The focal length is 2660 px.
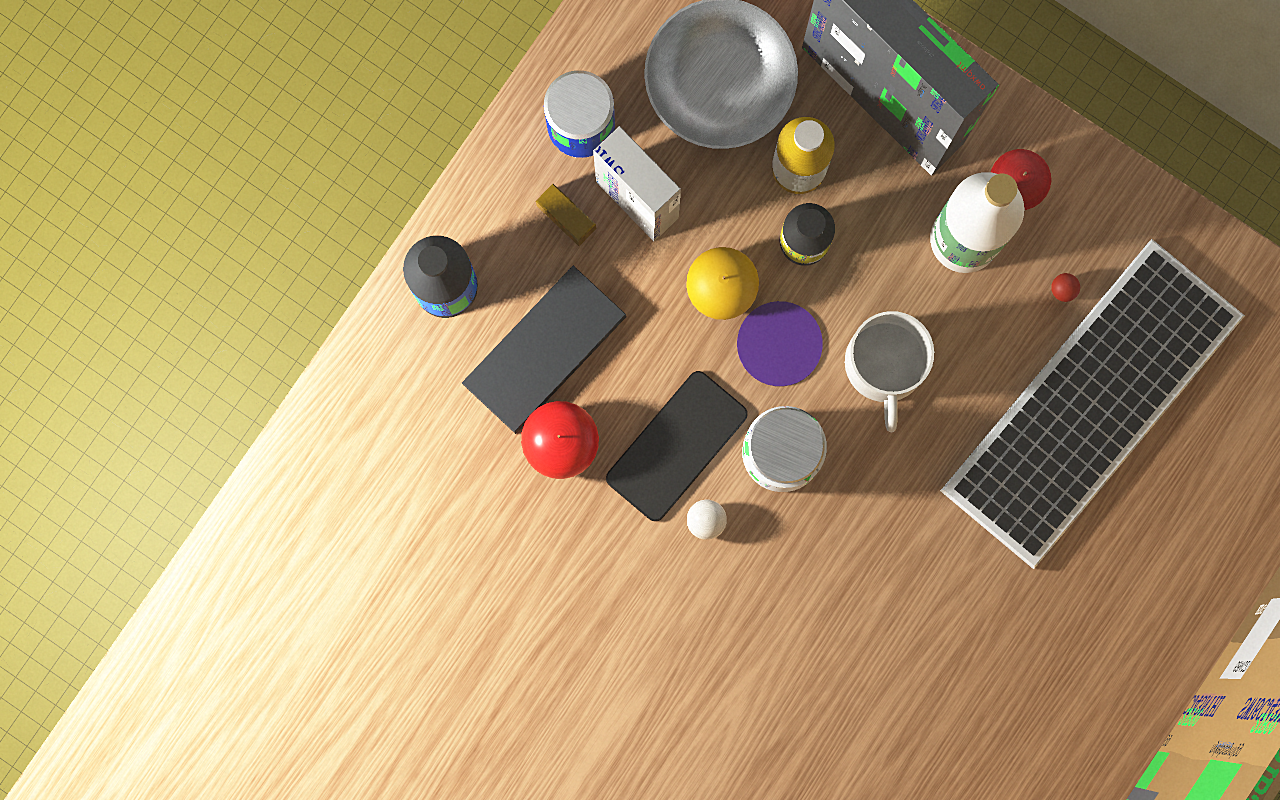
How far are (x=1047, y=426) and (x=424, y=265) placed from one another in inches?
27.33

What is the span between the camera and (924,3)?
355.9 centimetres

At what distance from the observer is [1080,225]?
290.0 centimetres

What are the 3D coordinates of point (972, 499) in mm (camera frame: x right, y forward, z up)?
(356, 2853, -107)

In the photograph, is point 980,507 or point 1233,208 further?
point 1233,208

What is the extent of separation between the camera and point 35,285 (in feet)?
11.556

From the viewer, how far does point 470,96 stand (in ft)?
11.637

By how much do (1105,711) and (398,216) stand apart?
121.2 cm

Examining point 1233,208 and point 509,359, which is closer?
point 509,359

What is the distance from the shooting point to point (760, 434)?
9.130 feet

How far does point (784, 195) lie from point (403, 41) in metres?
0.844

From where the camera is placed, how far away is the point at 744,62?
2.915 meters

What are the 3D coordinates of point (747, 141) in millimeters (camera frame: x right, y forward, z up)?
(116, 2866, 278)

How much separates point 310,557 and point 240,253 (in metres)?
0.774

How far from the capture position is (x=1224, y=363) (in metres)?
2.885

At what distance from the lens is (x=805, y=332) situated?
113.58 inches
